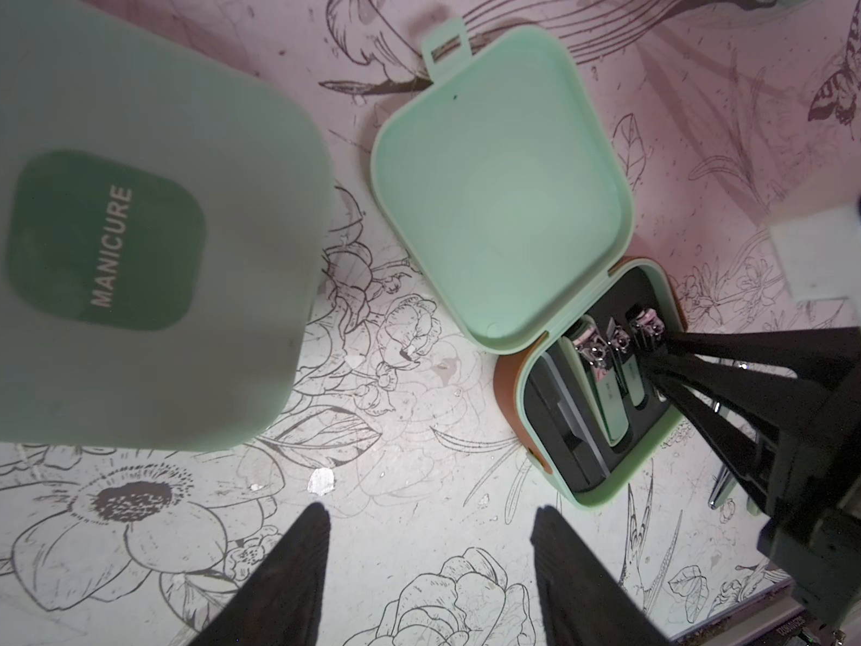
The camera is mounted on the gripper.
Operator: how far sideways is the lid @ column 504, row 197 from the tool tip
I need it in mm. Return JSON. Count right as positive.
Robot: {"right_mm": 32}
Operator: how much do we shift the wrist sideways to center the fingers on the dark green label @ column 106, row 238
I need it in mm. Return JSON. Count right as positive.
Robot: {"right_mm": -86}
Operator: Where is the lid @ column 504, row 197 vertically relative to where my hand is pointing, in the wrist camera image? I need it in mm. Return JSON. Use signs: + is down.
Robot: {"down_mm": -59}
